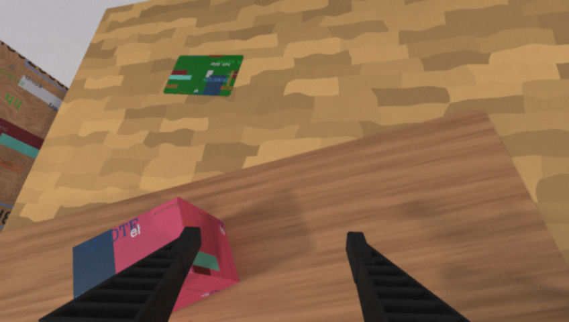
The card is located 25.5 cm from the end effector's fingertips.
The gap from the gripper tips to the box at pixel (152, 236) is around 9.7 cm.
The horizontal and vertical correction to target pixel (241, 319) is 2.7 cm to the left and 10.4 cm down.
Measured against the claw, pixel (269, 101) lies left.
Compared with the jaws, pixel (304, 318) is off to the right.
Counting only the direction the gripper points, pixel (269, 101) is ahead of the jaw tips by 18.6 cm.
